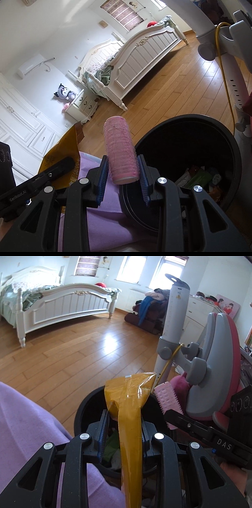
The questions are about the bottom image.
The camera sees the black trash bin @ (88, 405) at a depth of 294 mm.
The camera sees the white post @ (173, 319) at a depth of 382 mm.
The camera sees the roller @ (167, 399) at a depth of 165 mm.
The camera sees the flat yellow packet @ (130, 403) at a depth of 94 mm.
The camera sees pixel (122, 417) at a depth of 86 mm.
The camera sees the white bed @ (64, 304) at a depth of 1181 mm.
